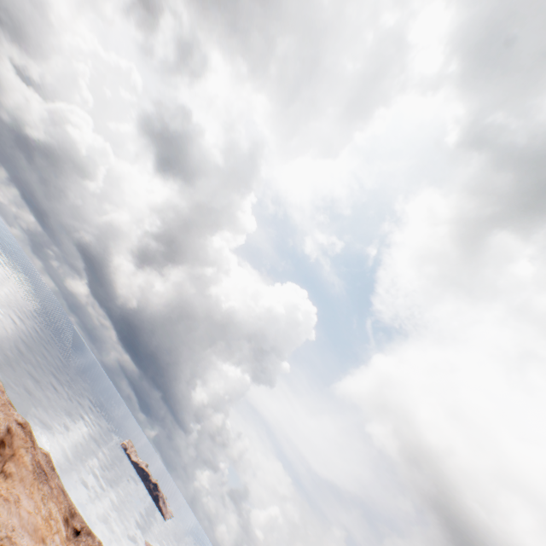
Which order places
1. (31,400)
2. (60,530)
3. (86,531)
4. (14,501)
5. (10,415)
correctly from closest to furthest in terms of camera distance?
(14,501) < (10,415) < (60,530) < (86,531) < (31,400)

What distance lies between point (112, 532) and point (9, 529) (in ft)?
235

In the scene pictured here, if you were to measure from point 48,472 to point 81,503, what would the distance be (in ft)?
154

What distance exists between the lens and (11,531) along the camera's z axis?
20547 millimetres

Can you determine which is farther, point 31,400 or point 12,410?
point 31,400

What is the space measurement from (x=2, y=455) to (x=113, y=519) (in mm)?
76797

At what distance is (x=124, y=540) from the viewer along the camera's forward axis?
7481cm

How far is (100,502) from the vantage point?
243ft

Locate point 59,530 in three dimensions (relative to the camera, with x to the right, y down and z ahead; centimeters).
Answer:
(-2152, 2590, 2748)

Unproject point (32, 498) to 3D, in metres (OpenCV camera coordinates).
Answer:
(-22.39, 21.04, 25.45)

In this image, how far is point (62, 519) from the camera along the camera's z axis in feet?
99.6

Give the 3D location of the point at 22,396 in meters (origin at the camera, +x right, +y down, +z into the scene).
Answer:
(-61.91, 30.48, 67.50)

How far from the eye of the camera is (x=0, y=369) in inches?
2542

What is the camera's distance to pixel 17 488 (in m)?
24.1

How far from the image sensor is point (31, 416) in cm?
6562

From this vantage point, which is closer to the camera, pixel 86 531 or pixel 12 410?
pixel 12 410

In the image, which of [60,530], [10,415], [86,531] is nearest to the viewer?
[10,415]

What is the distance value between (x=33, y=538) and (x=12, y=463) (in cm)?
636

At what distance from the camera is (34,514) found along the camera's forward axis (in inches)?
957

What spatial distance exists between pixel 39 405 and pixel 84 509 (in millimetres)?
29445

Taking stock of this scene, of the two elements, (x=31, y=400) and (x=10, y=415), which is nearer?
(x=10, y=415)

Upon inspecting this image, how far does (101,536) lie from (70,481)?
557 inches

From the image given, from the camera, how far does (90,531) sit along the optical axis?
37.1 m
